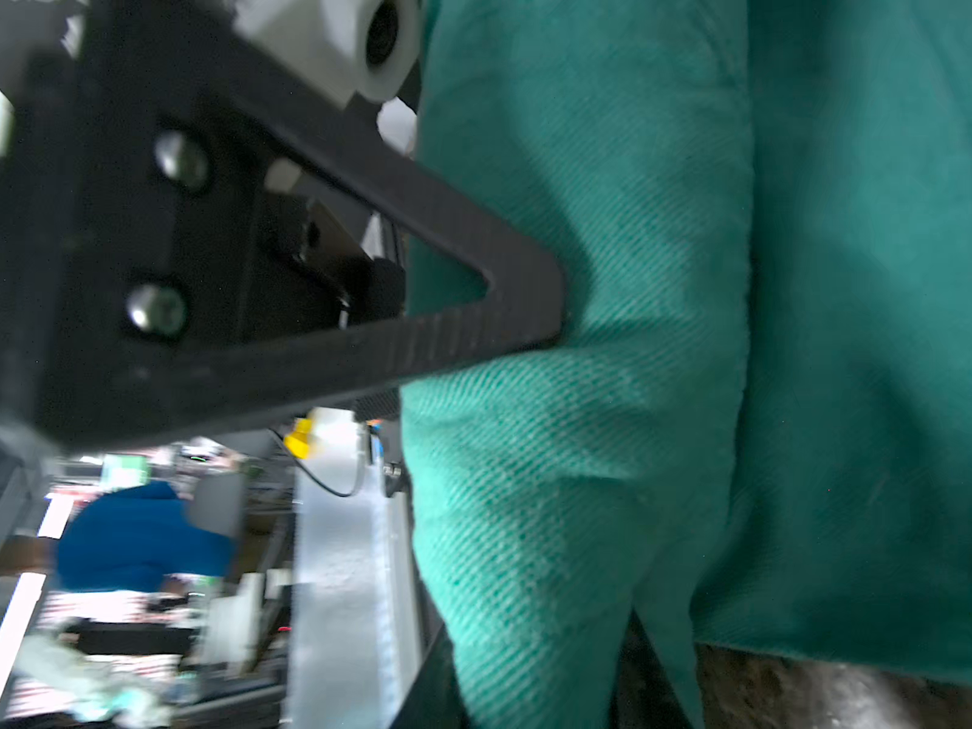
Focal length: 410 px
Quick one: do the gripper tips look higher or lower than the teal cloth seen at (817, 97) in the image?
Lower.

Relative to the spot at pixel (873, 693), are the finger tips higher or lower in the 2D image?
Higher.

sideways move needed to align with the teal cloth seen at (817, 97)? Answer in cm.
5.2 cm right.

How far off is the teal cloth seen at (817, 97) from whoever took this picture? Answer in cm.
7.5 cm.

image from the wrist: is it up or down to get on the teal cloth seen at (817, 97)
Up.

